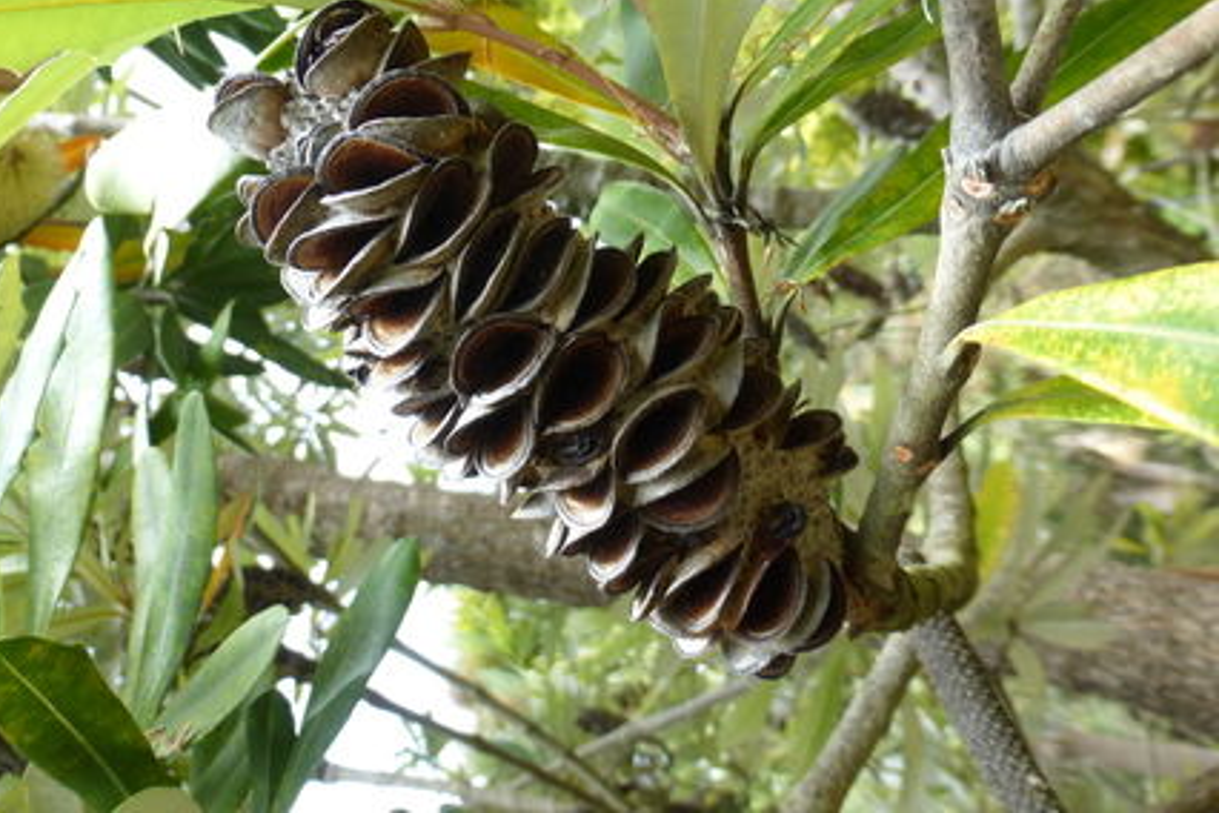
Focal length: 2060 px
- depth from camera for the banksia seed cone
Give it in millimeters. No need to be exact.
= 368
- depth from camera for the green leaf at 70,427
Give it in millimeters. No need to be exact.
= 476
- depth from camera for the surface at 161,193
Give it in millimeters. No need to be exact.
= 433
